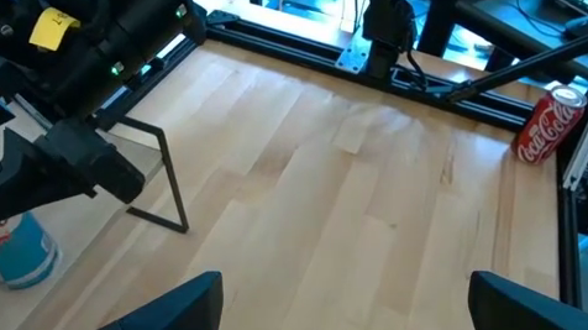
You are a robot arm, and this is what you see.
Input: Fingertips to the blue-and-silver can at x=11, y=250: how far?
Output: 28.3 cm
